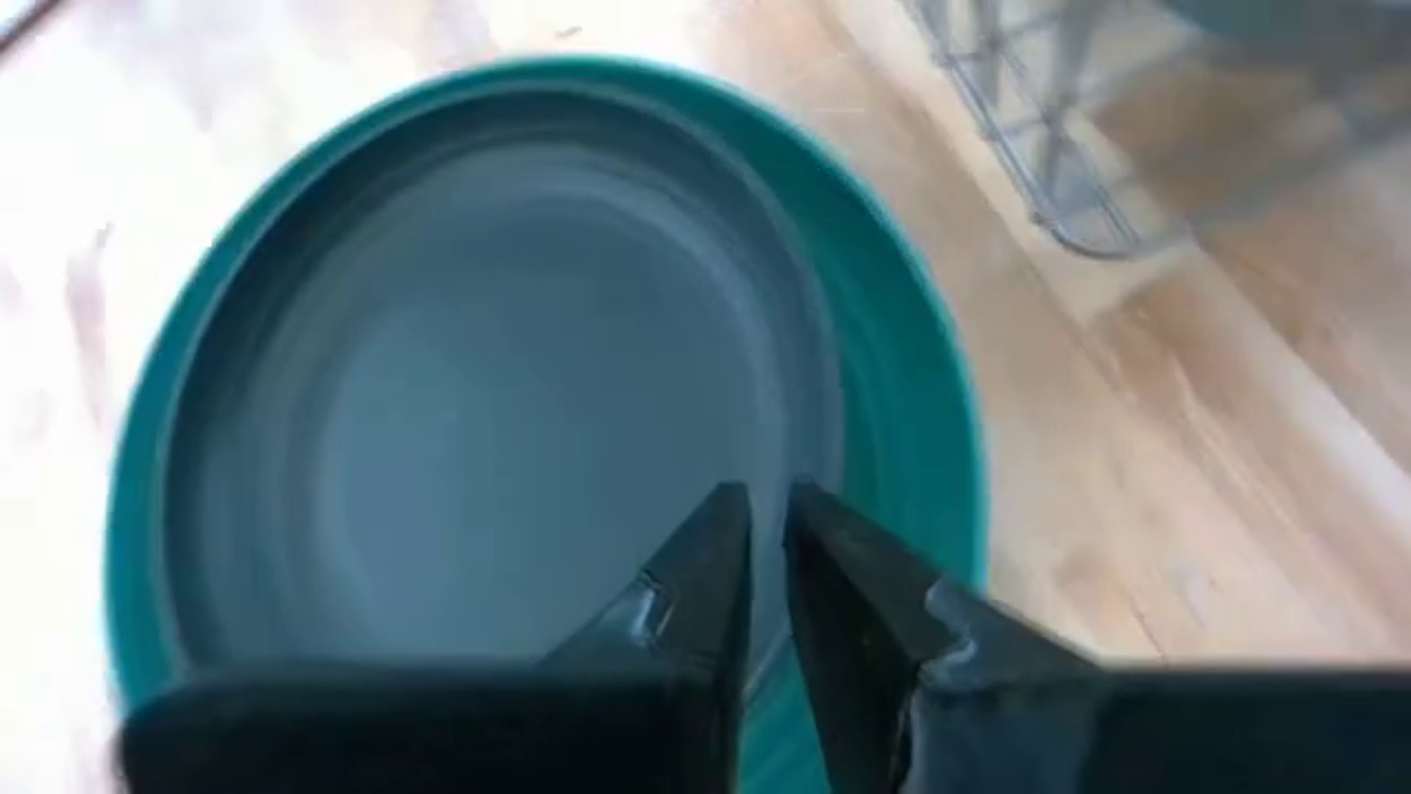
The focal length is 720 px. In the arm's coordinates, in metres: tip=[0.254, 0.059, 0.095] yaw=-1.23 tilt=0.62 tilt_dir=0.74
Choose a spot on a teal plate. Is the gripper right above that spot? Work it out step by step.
Teal plate: at (913, 466)
Spot straight below the gripper: (836, 537)
Offset right in the picture ≈ 0.022 m
Offset up in the picture ≈ 0.018 m
Picture right, in the arm's axes = (cos(yaw), sin(yaw)) = (cos(-1.23), sin(-1.23)) = (0.334, -0.942)
Picture up, in the arm's axes = (-sin(yaw), cos(yaw)) = (0.942, 0.334)
Move = offset right × picture right + offset up × picture up = 0.022 × (0.334, -0.942) + 0.018 × (0.942, 0.334) = (0.024, -0.015) m
Goal = tip + move = (0.254, 0.059) + (0.024, -0.015) = (0.278, 0.044) m
Length of the move = √(0.024² + (-0.015)²) = 0.028 m
Lined up (within 0.02 m)? 0.028 ≥ 0.02, so no
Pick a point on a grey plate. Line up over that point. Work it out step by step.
Grey plate: at (516, 351)
Spot straight below the gripper: (836, 537)
Offset right in the picture ≈ -0.085 m
Offset up in the picture ≈ 0.053 m
Picture right, in the arm's axes = (cos(yaw), sin(yaw)) = (cos(-1.23), sin(-1.23)) = (0.334, -0.942)
Picture up, in the arm's axes = (-sin(yaw), cos(yaw)) = (0.942, 0.334)
Move = offset right × picture right + offset up × picture up = -0.085 × (0.334, -0.942) + 0.053 × (0.942, 0.334) = (0.022, 0.098) m
Goal = tip + move = (0.254, 0.059) + (0.022, 0.098) = (0.276, 0.157) m
Length of the move = √(0.022² + 0.098²) = 0.100 m
Already lined up (within 0.02 m)? 0.100 ≥ 0.02, so no
